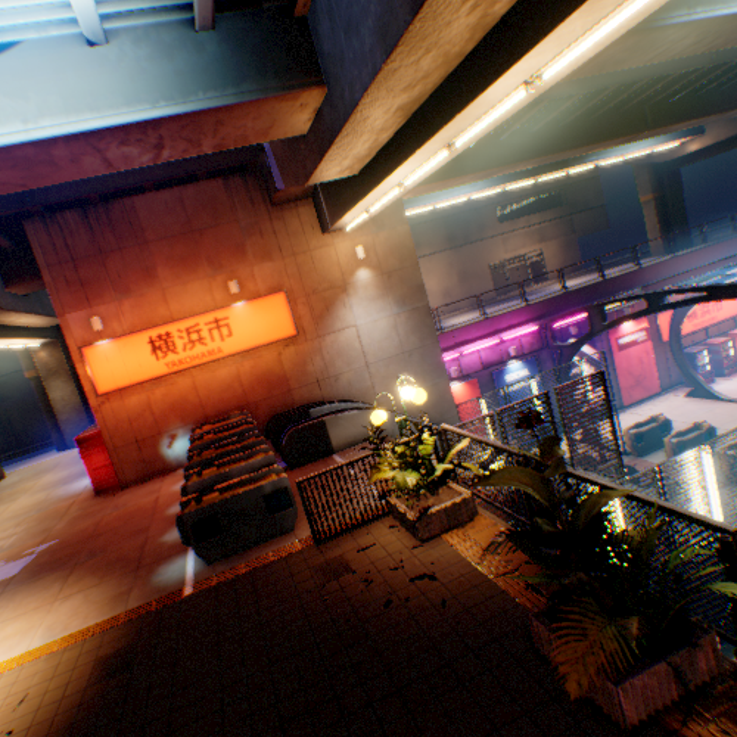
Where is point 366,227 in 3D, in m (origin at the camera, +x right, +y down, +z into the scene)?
(-0.14, -5.07, 17.07)

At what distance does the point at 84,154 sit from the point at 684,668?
10.7 m

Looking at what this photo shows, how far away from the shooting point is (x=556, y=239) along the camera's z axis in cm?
4990

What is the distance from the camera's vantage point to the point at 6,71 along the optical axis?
275 inches

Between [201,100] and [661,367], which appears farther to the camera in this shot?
[661,367]

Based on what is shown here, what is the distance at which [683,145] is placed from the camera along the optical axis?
35.3m

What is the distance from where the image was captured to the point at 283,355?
1633 cm

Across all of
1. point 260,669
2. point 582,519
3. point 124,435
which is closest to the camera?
point 582,519

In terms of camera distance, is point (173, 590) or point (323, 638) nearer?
point (323, 638)

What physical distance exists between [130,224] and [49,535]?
31.0 feet

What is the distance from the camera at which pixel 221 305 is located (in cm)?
1554

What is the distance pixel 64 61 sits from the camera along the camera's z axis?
7245mm

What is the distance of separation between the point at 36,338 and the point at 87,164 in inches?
678

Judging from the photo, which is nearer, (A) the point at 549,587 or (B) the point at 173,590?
(A) the point at 549,587

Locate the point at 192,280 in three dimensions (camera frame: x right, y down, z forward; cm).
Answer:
(-585, -289, 1518)

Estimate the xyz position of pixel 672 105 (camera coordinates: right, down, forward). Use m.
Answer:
(15.73, -13.70, 25.93)

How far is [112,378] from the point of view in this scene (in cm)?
1436

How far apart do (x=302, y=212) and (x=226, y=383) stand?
6.48 metres

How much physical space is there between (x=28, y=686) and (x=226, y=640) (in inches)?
114

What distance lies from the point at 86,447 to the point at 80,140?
10317mm

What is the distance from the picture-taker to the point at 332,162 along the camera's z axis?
413 inches

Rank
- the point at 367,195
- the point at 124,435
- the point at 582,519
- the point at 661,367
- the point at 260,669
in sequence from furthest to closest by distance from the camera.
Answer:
the point at 661,367, the point at 124,435, the point at 367,195, the point at 260,669, the point at 582,519

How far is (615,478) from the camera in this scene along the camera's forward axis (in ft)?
33.5
